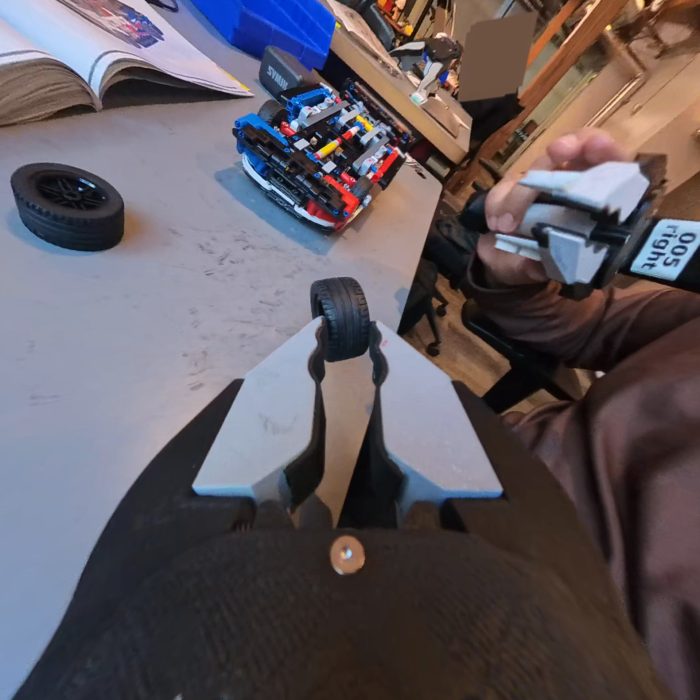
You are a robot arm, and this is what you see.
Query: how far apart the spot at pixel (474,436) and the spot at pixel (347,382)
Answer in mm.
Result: That's roughly 143 millimeters.
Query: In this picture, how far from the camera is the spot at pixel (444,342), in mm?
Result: Somewhere near 1695 millimeters.
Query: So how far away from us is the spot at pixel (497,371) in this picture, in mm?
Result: Estimated at 1840 millimeters.
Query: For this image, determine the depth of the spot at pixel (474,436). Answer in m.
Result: It's roughly 0.075 meters from the lens.
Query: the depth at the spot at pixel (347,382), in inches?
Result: The spot at pixel (347,382) sits about 8.5 inches away.
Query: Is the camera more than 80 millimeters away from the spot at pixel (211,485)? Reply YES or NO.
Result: NO
